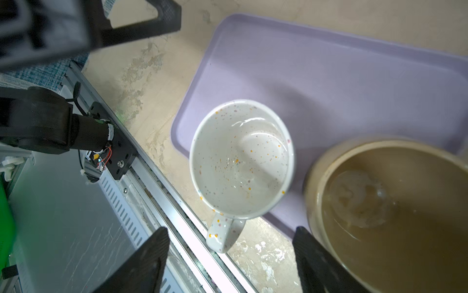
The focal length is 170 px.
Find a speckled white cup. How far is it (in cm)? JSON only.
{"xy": [242, 158], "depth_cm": 22.5}
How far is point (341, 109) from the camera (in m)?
0.19
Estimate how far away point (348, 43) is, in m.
0.19
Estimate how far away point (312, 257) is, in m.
0.07
